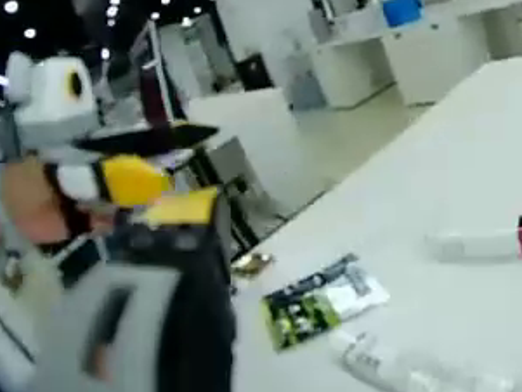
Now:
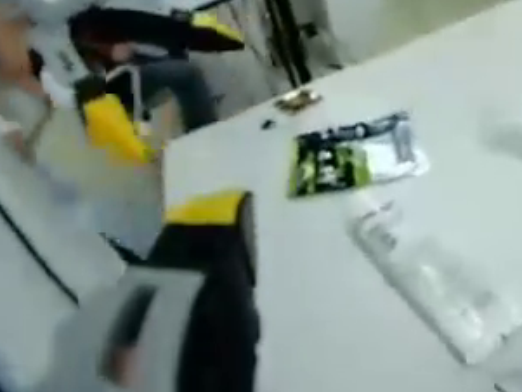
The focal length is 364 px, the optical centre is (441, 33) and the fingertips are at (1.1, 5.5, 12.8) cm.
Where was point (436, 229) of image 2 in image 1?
[411, 343]
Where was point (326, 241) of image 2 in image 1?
[320, 377]
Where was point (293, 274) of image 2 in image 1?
out of view
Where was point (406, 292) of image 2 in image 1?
out of view
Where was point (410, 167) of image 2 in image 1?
[370, 298]
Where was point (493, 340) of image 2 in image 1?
out of view
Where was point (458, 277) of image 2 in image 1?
[444, 373]
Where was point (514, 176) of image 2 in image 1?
[462, 280]
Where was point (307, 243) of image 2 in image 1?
[302, 383]
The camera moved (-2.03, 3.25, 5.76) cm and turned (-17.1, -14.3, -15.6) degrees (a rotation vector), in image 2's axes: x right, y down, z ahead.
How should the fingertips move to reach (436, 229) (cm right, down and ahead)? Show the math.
Match in image 1: (411, 343)
Lens distortion: too large to triangulate
Depth by eye ≈ 29.2 cm
Right of the camera ≈ -0.5 cm
Down from the camera ≈ 17.6 cm
Offset = (right, down, depth) − fingertips = (-0.5, 17.6, 29.2) − (1.1, 5.5, 12.8) = (-1.6, 12.1, 16.4) cm
Between the fingers? no
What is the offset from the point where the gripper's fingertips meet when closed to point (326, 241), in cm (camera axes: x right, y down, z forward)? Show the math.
Match in image 1: (320, 377)
Lens distortion: too large to triangulate
Depth by eye ≈ 28.3 cm
Right of the camera ≈ -10.5 cm
Down from the camera ≈ 19.2 cm
Offset = (right, down, depth) − fingertips = (-10.5, 19.2, 28.3) − (1.1, 5.5, 12.8) = (-11.6, 13.7, 15.5) cm
Between the fingers? no
